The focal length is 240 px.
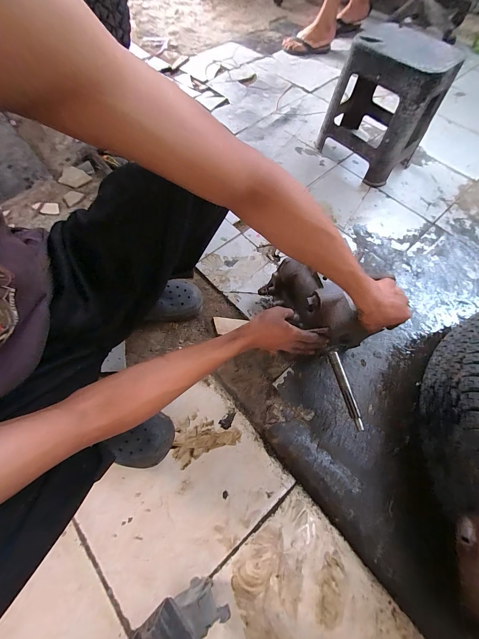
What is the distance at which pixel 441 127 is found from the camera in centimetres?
101.9

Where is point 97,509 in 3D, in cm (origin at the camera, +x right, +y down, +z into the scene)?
(-29.6, 39.4, 50.6)

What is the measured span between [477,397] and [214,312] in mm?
578

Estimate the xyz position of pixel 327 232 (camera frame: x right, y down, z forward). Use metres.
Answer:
(0.107, -0.106, 0.295)

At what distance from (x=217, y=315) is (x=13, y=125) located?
3.769 feet

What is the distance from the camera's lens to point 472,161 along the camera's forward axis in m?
0.915

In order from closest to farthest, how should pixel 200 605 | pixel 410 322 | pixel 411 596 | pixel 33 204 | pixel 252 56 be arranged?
pixel 200 605
pixel 411 596
pixel 410 322
pixel 33 204
pixel 252 56

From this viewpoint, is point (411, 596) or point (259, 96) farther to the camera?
point (259, 96)

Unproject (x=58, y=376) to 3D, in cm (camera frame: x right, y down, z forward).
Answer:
(-27.2, 8.6, 36.7)

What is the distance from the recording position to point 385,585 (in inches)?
18.53

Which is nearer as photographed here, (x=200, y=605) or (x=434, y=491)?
(x=200, y=605)

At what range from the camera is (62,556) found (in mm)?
479

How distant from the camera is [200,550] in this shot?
48.3 centimetres

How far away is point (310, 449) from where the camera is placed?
533 millimetres

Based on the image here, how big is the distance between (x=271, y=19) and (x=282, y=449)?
2.207 meters

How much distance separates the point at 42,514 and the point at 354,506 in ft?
1.736

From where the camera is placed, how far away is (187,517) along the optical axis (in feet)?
1.657

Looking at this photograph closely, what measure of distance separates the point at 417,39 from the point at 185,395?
47.09 inches

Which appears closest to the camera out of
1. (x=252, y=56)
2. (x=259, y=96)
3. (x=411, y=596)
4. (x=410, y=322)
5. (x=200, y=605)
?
(x=200, y=605)

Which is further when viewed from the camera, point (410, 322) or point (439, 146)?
point (439, 146)

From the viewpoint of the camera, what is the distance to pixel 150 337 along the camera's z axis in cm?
65.9

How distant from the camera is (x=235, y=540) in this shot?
1.609ft

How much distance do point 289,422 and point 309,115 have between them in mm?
1205
